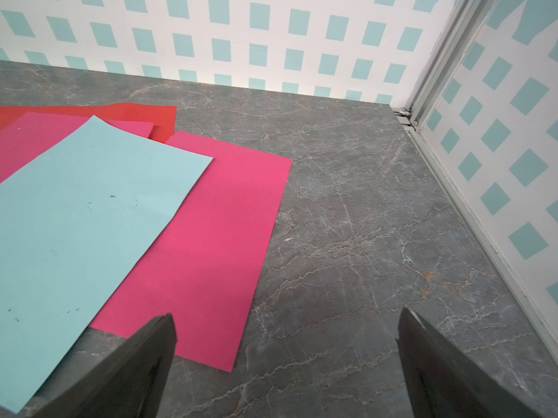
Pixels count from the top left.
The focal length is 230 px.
fingertip plane to the light blue sheet at 53,237 - 3.6 in.
sideways offset of the light blue sheet at 53,237 from fingertips - Left by 7.3 in.
the red sheet at 195,276 lateral offset from jaws - Left by 2.7 in.
